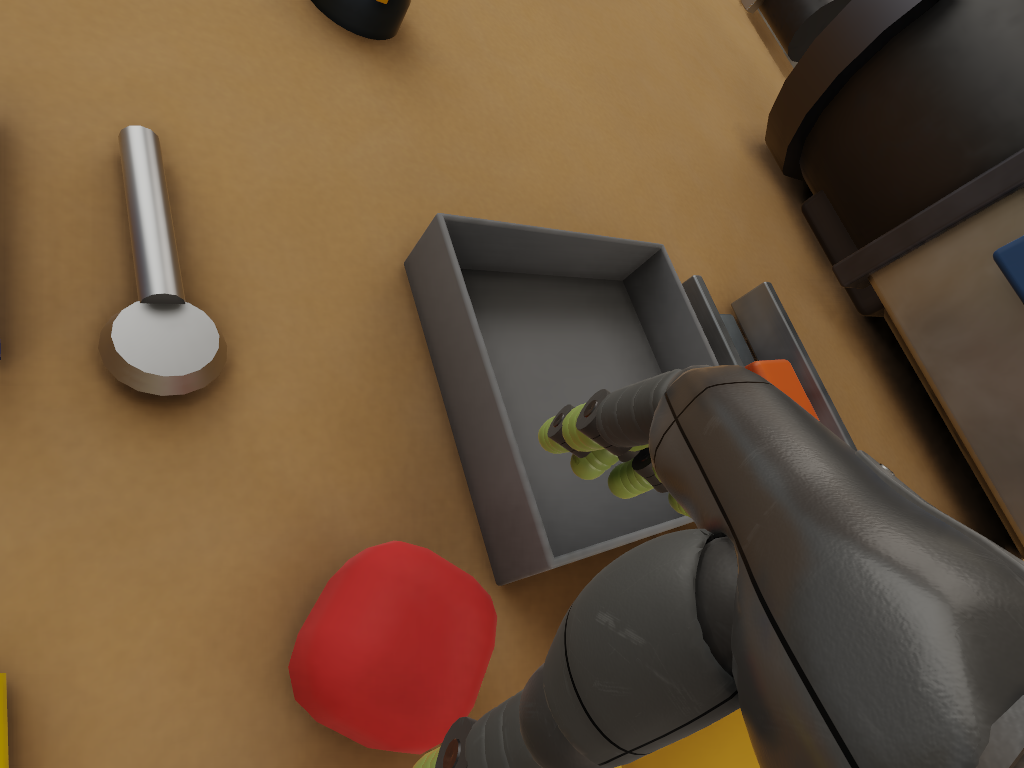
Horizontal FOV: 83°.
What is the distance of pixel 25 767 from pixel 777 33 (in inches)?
113.87

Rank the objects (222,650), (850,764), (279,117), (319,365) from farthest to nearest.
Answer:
1. (279,117)
2. (319,365)
3. (222,650)
4. (850,764)

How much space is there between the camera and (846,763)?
0.062 meters

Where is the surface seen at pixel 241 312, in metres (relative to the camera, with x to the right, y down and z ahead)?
(-0.122, -0.032, 0.259)

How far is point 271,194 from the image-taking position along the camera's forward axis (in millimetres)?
295

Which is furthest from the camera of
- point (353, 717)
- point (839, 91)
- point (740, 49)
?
point (740, 49)

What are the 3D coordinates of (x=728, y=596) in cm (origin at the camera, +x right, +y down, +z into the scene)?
(3.3, 3.2, 8.8)

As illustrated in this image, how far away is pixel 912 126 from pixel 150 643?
0.694 metres

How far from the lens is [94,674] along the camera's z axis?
181 millimetres

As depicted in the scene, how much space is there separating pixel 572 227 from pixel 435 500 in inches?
9.67

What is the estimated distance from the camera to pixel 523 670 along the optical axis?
0.257 m

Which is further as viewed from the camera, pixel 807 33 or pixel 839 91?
pixel 807 33

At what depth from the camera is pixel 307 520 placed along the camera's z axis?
23.5cm

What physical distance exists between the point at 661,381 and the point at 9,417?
21.7cm

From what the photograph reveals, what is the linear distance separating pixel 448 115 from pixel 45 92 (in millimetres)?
229

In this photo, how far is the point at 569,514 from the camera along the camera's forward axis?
304 mm

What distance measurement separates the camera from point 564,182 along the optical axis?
448mm

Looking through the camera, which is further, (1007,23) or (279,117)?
(1007,23)

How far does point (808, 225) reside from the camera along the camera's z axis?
2.284 ft

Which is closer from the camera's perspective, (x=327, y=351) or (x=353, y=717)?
(x=353, y=717)

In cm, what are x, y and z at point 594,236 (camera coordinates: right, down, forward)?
(5.1, -9.1, 35.6)

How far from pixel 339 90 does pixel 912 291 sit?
525mm

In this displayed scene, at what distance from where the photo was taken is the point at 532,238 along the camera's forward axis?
334 mm
